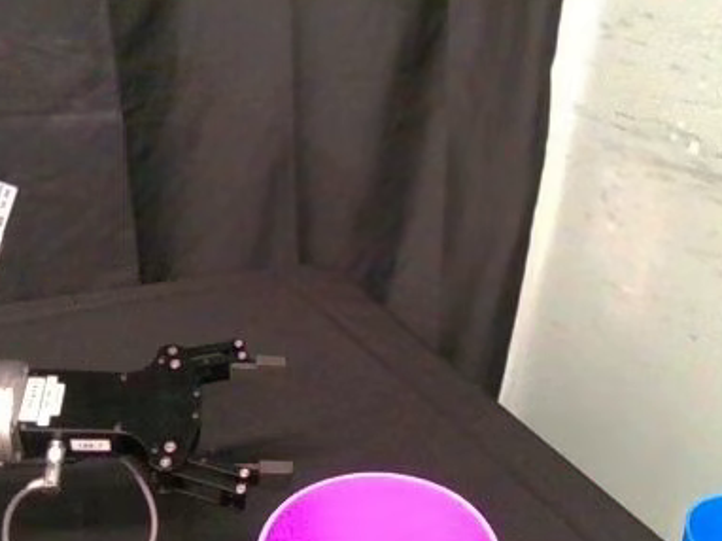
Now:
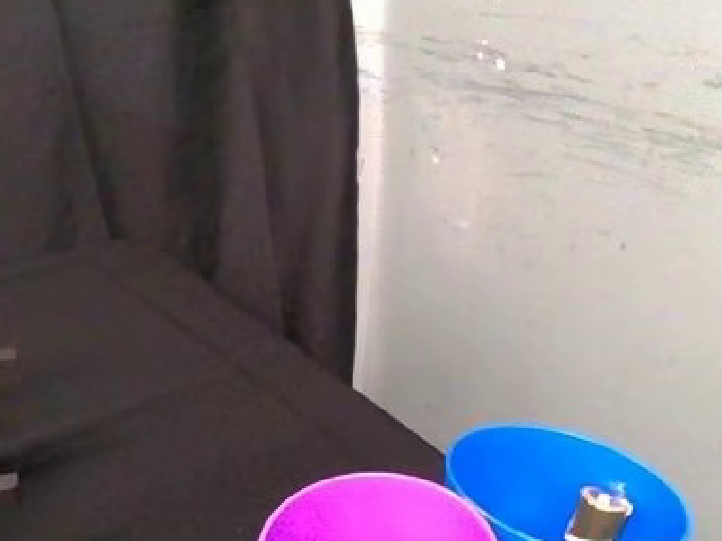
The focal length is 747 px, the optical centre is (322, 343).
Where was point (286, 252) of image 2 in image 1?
[452, 294]
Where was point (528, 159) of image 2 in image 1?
[709, 239]
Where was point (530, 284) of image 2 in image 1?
[692, 356]
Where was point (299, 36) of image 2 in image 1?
[498, 100]
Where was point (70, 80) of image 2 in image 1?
[293, 121]
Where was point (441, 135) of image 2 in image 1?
[621, 204]
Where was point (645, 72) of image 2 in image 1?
out of view
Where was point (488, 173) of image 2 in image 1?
[665, 246]
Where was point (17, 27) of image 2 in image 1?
[259, 73]
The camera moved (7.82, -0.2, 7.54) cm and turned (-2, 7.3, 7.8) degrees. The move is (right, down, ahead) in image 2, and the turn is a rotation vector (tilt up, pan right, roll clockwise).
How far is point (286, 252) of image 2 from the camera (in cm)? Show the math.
Match in image 1: (452, 294)
Lens distortion: small
With the camera's turn undone = (452, 294) rotated by (2, -7.3, -7.8) degrees = (347, 258)
Parallax in x = 347 - 286 = 61 px
Pixels from centre = 347 - 322 = 25 px
Depth = (focal length × move right - pixels from centre × move ahead) / parallax = (747 × 7.82 - 25 × 7.54) / 61 = (5841.54 - 188.5) / 61 = 5653.04 / 61 = 92.7 cm
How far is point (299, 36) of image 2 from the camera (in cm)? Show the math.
Match in image 1: (498, 100)
Lens distortion: small
With the camera's turn undone = (498, 100) rotated by (2, -7.3, -7.8) degrees = (366, 61)
Parallax in x = 366 - 299 = 67 px
Pixels from centre = 366 - 322 = 44 px
Depth = (focal length × move right - pixels from centre × move ahead) / parallax = (747 × 7.82 - 44 × 7.54) / 67 = (5841.54 - 331.76) / 67 = 5509.78 / 67 = 82.2 cm
